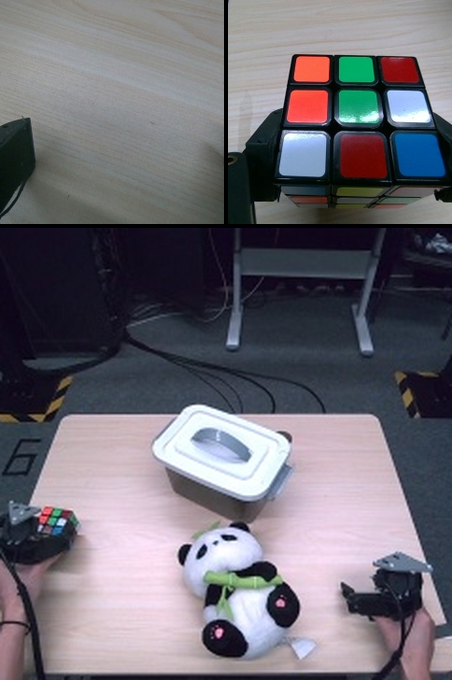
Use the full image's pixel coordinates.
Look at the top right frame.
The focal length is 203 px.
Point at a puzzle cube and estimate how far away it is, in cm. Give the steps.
Location: (359, 122)
Endpoints: (279, 130), (437, 132)
Span in the image = √((437 − 279)² + (132 − 130)²) = 158 px
True span ≈ 5.2 cm
Depth = focal length × true span ÷ span in the image = 203 × 5.2 ÷ 158 = 6.7 cm
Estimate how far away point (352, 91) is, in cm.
7.1
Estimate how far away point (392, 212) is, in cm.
12.6
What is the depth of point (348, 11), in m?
0.24
